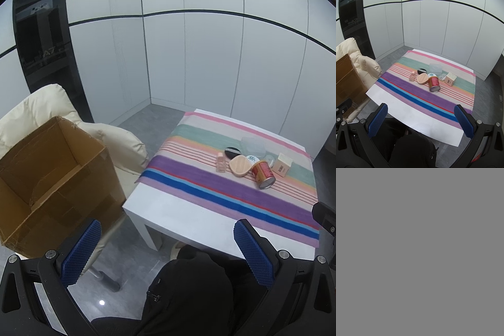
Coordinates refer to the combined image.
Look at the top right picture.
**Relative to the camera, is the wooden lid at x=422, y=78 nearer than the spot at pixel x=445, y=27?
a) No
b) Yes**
b

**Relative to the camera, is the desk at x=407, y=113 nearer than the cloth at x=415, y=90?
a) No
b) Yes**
b

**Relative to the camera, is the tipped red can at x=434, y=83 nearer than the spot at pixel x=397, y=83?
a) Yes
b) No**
a

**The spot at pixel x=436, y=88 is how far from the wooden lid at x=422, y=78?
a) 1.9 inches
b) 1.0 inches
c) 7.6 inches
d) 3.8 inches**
d

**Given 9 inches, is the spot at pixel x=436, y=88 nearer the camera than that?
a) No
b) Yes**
a

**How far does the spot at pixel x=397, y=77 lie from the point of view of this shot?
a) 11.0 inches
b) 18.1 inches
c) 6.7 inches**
b

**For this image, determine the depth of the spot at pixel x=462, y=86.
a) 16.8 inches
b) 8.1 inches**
a

